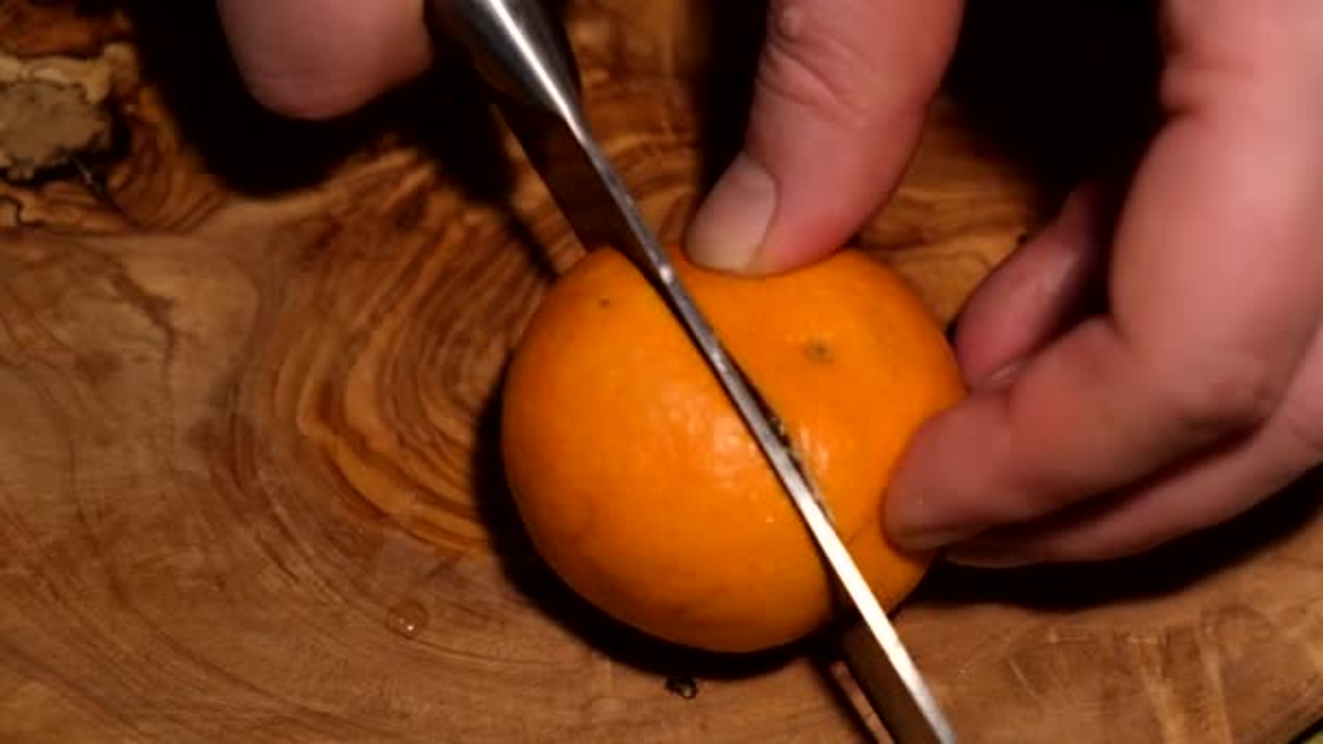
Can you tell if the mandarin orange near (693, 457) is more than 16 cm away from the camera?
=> yes
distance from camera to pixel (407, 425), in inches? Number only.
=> 14.7
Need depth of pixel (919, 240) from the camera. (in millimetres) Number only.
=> 393
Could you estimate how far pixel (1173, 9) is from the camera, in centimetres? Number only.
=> 31.4
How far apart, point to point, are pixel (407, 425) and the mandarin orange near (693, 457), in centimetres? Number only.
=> 6.0
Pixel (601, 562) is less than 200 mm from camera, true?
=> no
